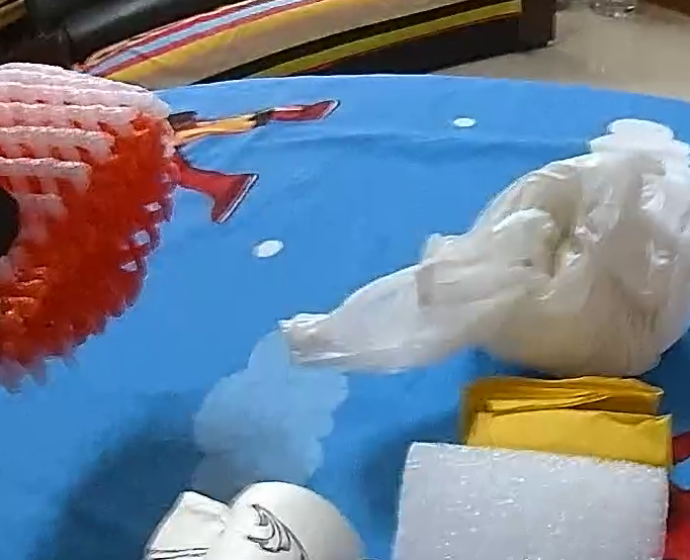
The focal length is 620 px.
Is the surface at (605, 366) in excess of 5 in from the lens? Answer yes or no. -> Yes.
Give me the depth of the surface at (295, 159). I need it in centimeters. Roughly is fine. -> 36 cm.
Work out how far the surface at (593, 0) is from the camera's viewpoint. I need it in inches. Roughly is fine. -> 106 in.
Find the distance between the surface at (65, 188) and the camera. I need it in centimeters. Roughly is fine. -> 14 cm.
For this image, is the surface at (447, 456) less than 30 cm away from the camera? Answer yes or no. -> Yes.
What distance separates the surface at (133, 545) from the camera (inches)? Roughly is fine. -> 7 in.
